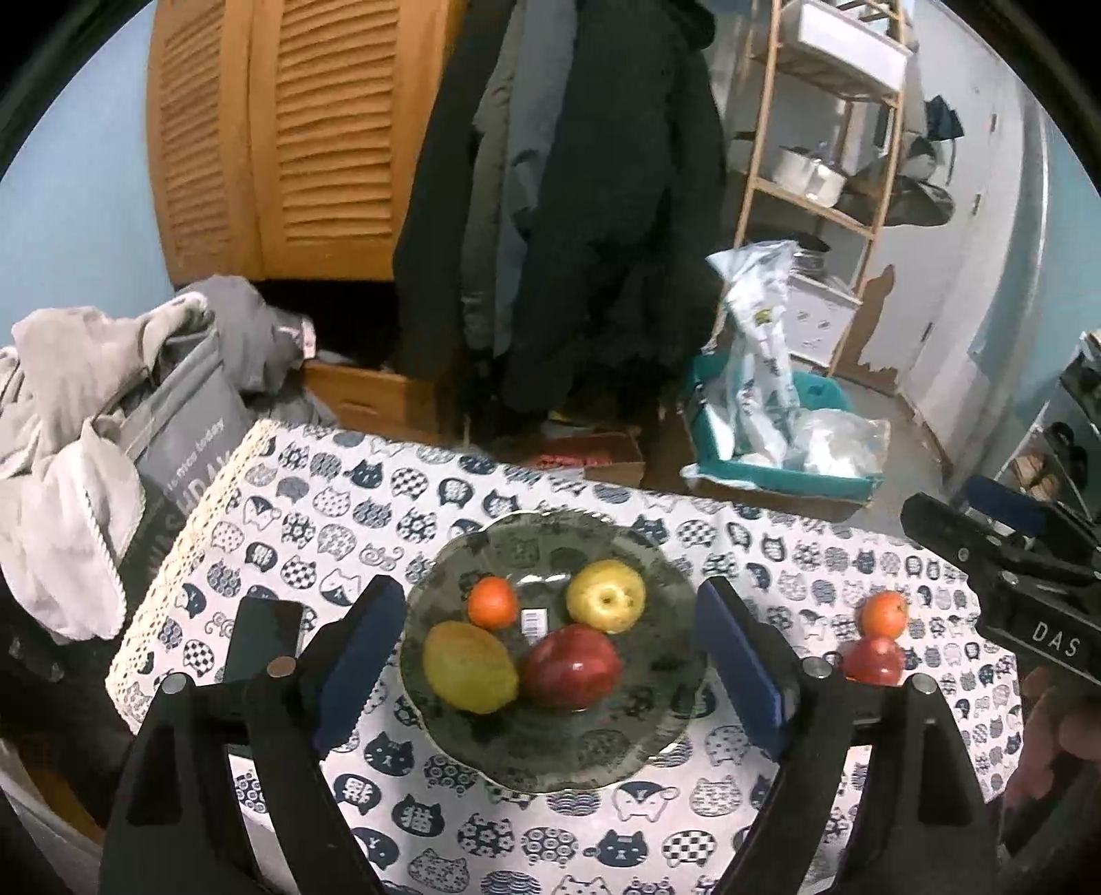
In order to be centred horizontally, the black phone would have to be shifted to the right.
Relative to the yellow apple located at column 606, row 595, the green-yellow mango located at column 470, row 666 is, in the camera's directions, 10 centimeters left, 4 centimeters down and 4 centimeters back.
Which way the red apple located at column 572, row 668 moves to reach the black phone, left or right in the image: left.
